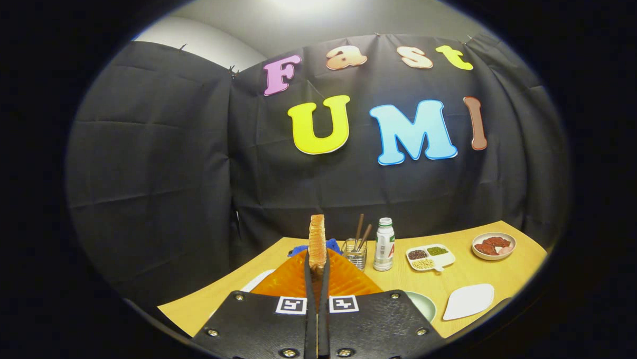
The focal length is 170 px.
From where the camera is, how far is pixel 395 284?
1.183 ft

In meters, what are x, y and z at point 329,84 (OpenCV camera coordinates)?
(0.056, -0.536, 0.734)

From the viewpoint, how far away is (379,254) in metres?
0.442

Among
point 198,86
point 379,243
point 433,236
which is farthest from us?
point 198,86

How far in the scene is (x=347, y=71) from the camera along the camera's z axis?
2.290 ft

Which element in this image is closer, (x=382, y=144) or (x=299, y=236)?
(x=382, y=144)

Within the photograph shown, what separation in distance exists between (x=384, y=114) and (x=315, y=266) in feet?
2.380

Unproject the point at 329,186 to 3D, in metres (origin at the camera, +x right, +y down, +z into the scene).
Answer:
(0.050, 0.034, 0.753)

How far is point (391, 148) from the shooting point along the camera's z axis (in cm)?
65.4

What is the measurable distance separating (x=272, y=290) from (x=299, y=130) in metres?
0.790

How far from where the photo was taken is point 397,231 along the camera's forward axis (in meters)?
0.663

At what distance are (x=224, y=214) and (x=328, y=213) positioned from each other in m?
0.606

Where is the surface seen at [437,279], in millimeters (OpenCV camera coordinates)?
(338, 323, 320)

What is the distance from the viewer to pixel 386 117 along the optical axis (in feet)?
2.132

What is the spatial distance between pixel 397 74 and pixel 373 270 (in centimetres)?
93.8

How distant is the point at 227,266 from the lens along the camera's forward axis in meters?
0.815

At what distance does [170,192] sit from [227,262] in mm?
576

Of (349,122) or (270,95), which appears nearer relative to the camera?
(349,122)

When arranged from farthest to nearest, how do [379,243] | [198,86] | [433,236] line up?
[198,86] > [433,236] > [379,243]

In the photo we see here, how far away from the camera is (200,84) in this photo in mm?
696

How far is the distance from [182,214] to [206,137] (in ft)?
1.609

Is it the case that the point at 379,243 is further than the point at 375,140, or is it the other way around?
the point at 375,140

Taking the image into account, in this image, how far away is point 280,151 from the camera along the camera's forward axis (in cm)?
82.7
